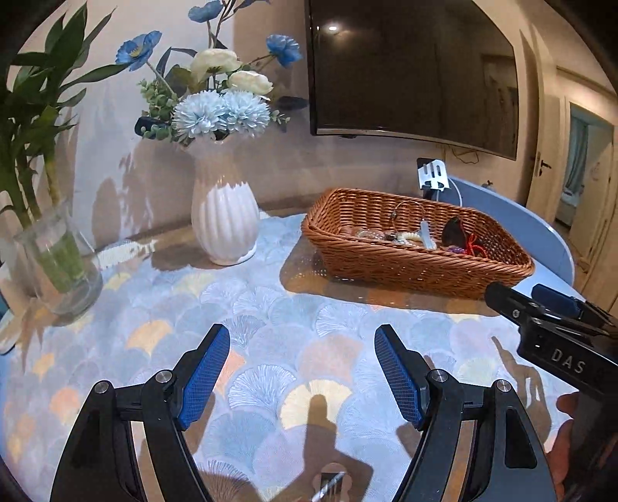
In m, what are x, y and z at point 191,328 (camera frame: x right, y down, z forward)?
(-0.118, 0.068, 0.224)

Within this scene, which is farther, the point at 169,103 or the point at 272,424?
the point at 169,103

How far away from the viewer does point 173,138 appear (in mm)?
213

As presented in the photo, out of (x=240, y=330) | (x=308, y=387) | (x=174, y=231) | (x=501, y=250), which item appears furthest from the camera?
(x=174, y=231)

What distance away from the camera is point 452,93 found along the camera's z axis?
346 mm

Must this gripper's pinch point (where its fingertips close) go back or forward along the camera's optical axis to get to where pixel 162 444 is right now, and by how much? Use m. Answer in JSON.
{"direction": "back", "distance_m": 0.089}

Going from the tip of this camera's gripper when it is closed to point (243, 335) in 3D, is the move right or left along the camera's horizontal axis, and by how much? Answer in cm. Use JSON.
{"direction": "left", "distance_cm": 5.9}

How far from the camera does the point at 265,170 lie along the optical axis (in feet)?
1.32

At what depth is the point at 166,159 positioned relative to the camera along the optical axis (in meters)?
0.31

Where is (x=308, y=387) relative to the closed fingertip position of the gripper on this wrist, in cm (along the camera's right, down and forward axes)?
(0.3, 6.4, 4.2)

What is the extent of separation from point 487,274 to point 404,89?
0.34 meters

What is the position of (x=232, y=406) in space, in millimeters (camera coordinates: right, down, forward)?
(-56, 112, 158)

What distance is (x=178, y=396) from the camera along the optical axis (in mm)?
64

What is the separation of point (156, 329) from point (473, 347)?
33.4 centimetres

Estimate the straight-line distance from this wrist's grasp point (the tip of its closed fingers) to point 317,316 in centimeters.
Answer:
10.8

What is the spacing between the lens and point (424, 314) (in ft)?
0.75

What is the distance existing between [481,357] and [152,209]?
1.641ft

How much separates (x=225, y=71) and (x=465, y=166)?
0.80 metres

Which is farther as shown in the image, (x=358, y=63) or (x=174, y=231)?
(x=174, y=231)

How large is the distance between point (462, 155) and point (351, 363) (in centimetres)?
77.7

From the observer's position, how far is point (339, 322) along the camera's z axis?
228 millimetres

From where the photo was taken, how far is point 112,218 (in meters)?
0.31

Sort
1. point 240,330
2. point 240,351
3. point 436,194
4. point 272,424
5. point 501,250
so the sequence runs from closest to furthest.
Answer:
point 272,424 < point 240,351 < point 240,330 < point 501,250 < point 436,194

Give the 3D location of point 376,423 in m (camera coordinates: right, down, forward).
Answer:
(0.053, 0.117, 0.141)

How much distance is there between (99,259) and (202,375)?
0.38m

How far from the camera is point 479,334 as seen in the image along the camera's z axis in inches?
7.67

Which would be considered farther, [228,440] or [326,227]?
[326,227]
